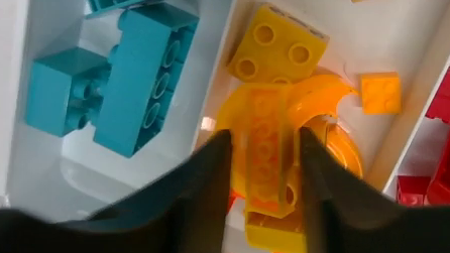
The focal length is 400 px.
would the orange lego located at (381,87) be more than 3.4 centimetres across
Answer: No.
